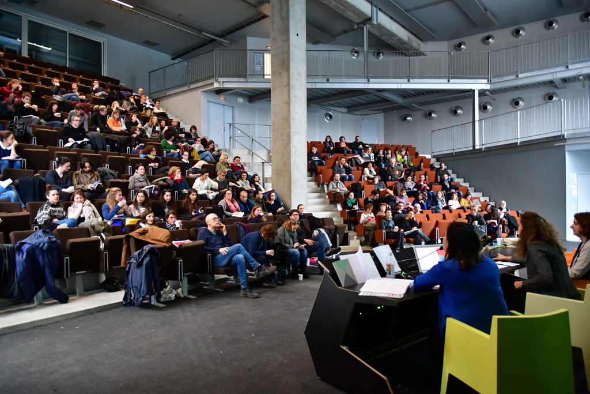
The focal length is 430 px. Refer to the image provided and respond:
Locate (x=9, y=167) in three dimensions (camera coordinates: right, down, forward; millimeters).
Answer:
(-4153, -427, 6184)

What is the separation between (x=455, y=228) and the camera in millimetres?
2322

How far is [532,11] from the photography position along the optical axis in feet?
45.9

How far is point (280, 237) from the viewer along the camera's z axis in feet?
19.9

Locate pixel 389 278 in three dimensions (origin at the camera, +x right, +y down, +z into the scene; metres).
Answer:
(0.56, 0.48, 2.52)

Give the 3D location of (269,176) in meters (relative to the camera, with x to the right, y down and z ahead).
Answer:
(-0.72, -0.58, 12.20)

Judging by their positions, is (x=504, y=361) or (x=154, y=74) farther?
(x=154, y=74)

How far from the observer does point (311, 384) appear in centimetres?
257

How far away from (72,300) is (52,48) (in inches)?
452

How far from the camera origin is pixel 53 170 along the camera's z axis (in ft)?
20.9

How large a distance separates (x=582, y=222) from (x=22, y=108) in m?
8.75

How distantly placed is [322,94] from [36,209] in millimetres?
10987

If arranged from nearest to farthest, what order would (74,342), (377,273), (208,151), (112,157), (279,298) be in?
(377,273) → (74,342) → (279,298) → (112,157) → (208,151)

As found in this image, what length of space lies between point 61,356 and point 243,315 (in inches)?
61.8

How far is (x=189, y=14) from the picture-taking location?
43.2 feet

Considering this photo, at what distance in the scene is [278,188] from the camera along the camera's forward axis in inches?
374

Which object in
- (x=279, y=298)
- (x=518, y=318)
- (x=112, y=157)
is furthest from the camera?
(x=112, y=157)

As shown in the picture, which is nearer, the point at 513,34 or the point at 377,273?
the point at 377,273

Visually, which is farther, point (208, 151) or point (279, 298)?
point (208, 151)

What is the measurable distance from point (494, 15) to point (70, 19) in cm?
1378

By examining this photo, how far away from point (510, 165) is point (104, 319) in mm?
12534

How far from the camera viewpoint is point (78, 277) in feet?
15.3

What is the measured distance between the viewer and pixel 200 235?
17.1ft
